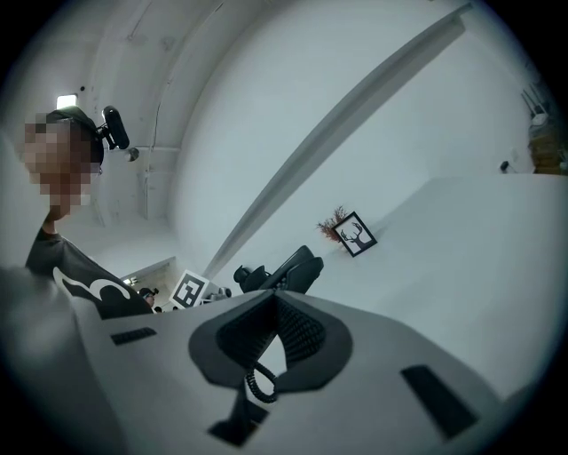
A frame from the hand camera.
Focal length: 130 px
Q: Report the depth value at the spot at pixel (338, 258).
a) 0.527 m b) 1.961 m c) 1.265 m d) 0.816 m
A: d) 0.816 m
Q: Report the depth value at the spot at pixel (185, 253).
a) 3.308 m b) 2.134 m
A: b) 2.134 m
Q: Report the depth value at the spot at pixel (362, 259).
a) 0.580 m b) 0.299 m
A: a) 0.580 m
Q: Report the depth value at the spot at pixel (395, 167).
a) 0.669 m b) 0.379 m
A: a) 0.669 m
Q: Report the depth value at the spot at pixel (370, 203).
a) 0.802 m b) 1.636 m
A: a) 0.802 m
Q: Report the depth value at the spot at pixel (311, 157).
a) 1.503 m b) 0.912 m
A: b) 0.912 m
